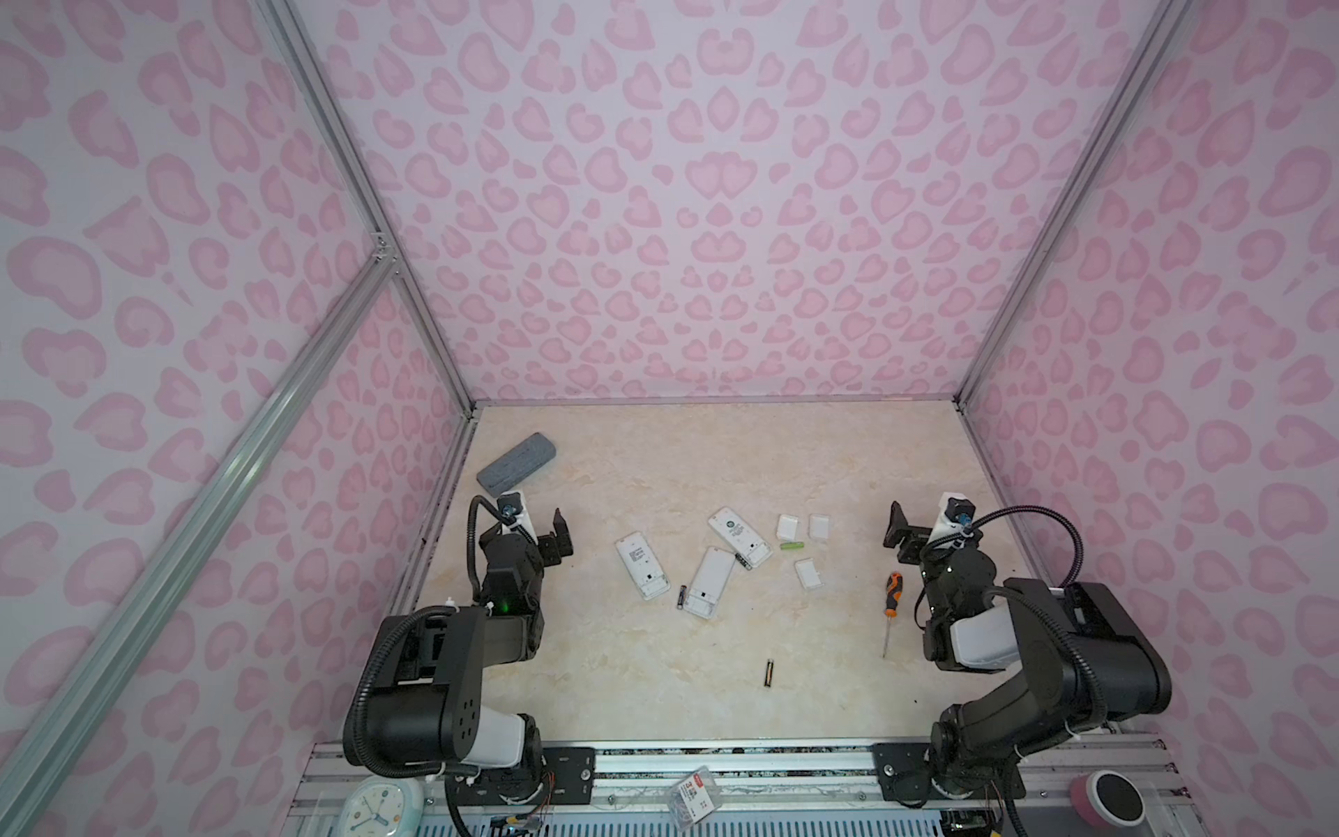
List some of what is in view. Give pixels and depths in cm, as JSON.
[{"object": "grey rectangular sponge block", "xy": [531, 455], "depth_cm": 108.9}, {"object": "pink tape roll", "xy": [1107, 797], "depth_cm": 68.8}]
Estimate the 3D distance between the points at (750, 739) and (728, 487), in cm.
46.5
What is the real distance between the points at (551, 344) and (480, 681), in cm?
79.2
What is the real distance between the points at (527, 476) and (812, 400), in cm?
67.7
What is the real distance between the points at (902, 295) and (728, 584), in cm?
67.6
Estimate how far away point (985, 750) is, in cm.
61.4
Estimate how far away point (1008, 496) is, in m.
1.106
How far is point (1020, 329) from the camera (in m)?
1.076
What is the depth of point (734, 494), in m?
1.068
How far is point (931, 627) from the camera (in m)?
0.734
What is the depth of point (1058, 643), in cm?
46.9
